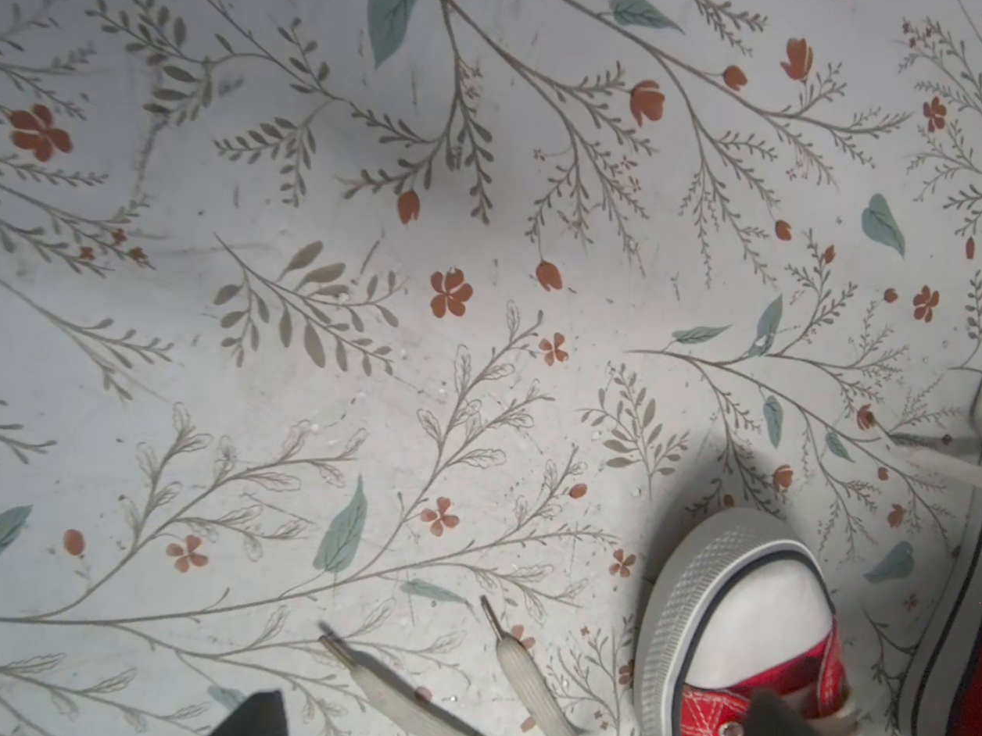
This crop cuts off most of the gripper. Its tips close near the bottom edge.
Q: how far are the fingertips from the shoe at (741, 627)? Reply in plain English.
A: The shoe at (741, 627) lies roughly 13.7 centimetres from the fingertips.
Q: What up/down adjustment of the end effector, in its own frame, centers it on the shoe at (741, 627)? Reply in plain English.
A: The gripper's vertical error to the shoe at (741, 627), expressed in its own frame, is 6.6 centimetres down.
